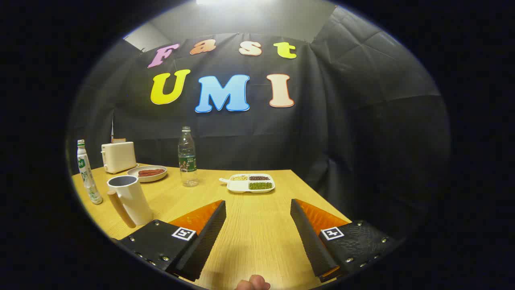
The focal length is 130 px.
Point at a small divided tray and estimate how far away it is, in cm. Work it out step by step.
Pixel: (238, 186)
Endpoints: (226, 183), (274, 183)
Span in the image = 274 - 226 = 48 px
Actual span ≈ 16.2 cm
Distance from the camera = focal length × actual span / span in the image = 130 × 16.2 / 48 = 43.9 cm
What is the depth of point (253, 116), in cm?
76.0
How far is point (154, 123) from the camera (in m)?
0.640
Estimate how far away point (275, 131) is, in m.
0.783
